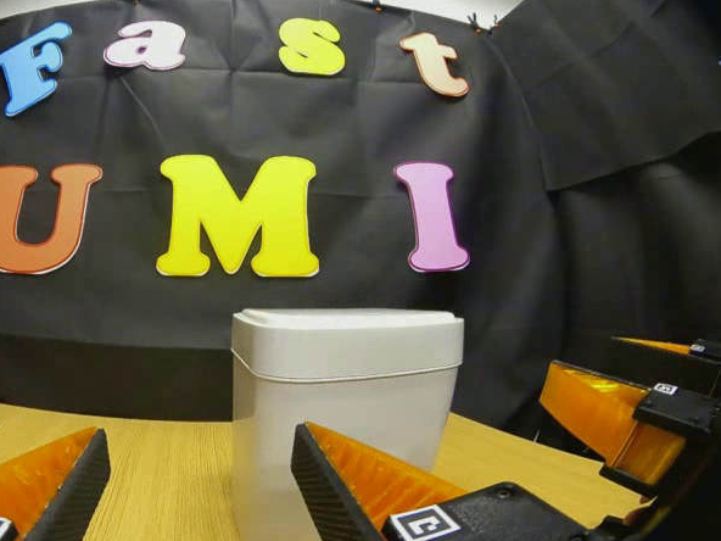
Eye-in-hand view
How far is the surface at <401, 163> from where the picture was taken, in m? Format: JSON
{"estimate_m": 0.891}
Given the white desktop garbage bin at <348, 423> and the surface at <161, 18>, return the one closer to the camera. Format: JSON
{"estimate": "white desktop garbage bin at <348, 423>"}
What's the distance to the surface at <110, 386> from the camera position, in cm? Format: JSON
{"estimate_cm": 61.2}
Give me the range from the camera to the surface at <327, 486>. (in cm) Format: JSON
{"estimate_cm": 11.0}
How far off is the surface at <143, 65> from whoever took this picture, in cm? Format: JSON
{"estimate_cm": 71.1}
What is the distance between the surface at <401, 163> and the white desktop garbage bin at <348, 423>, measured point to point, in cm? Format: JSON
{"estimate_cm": 75.2}
